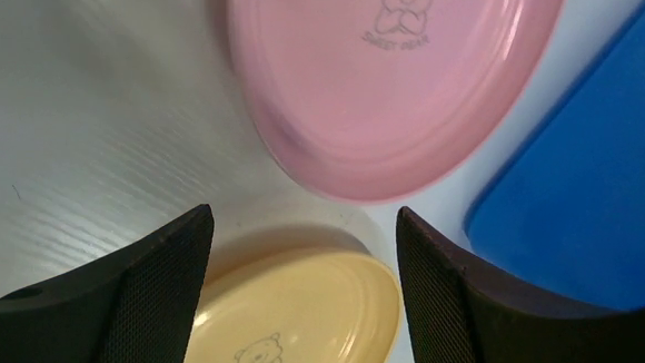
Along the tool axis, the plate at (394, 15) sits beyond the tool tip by 4.2 inches.
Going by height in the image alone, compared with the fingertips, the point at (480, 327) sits lower.
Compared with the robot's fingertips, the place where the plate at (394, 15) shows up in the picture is higher.
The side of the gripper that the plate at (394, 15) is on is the right.
